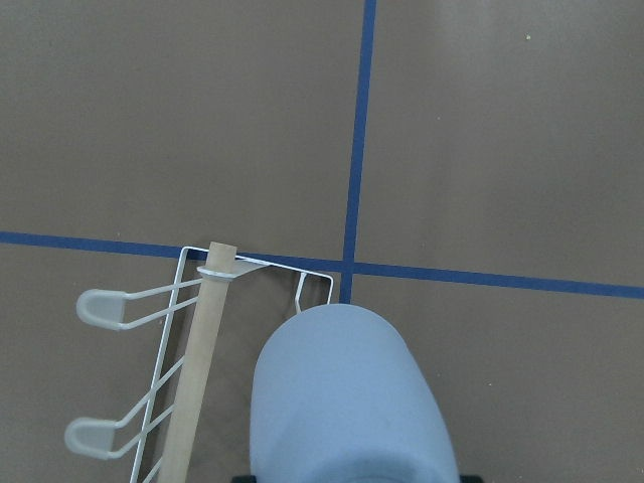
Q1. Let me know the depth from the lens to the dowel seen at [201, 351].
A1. ~23.5 cm

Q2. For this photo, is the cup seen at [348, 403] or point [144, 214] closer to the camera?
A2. The cup seen at [348, 403]

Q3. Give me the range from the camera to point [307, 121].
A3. ~40.8 cm

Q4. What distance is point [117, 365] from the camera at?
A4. ~40.7 cm

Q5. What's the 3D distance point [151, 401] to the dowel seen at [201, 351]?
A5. ~20.3 cm

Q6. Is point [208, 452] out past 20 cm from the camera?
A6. Yes

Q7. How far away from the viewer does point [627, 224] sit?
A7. ~40.4 cm

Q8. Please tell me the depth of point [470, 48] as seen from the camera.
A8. ~40.7 cm

